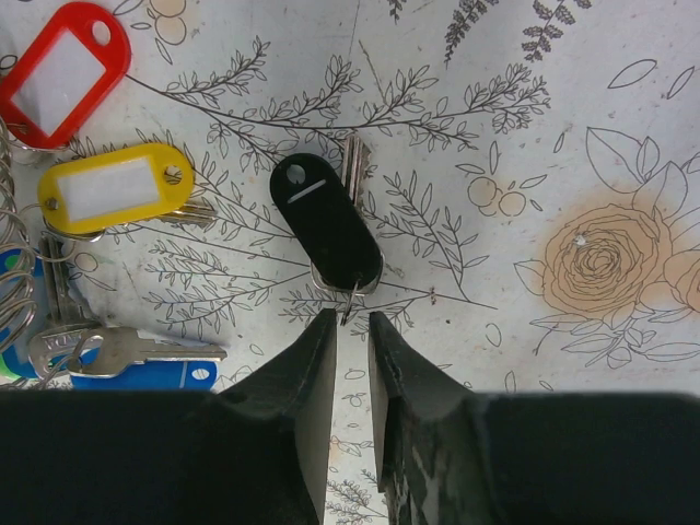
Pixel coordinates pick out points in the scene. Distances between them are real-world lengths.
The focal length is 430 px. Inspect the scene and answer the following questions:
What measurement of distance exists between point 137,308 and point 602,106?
169mm

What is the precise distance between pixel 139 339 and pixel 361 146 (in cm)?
11.0

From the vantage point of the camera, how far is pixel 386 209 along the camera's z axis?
0.137 metres

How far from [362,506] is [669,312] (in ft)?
0.509

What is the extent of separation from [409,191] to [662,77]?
0.075 meters

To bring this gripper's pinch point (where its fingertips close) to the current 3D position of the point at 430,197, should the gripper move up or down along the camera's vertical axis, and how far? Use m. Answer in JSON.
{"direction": "up", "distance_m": 0.040}

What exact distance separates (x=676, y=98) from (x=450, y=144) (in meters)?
0.062

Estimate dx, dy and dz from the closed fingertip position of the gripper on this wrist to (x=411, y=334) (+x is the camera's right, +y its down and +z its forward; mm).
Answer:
(22, 6, 8)

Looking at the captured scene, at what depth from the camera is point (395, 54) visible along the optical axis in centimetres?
11.7

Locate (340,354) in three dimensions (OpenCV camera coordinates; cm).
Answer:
(-0.5, 3.3, 16.4)

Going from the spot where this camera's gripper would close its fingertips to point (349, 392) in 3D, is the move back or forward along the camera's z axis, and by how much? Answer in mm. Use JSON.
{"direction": "forward", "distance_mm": 22}

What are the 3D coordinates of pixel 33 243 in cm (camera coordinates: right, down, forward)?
(-11.4, -0.9, 15.1)

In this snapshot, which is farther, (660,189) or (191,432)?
(660,189)

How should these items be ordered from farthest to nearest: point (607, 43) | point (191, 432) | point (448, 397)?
point (607, 43) → point (448, 397) → point (191, 432)

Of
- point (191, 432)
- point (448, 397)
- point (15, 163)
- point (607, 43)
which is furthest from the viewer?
point (15, 163)

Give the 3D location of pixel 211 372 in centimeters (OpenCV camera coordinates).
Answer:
(-5.4, 4.0, 16.2)

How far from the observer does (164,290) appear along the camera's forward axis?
156 millimetres

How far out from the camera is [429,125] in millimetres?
125

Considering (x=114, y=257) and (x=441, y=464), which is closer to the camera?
(x=441, y=464)

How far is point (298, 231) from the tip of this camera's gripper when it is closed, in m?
0.037

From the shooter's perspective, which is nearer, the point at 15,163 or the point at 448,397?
the point at 448,397

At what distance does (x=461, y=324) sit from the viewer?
154 mm

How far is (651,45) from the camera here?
112mm

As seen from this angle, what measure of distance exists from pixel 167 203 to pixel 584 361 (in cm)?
15.6

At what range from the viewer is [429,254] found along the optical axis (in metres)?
0.143

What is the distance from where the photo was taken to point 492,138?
0.410 ft

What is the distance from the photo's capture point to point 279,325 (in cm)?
16.0
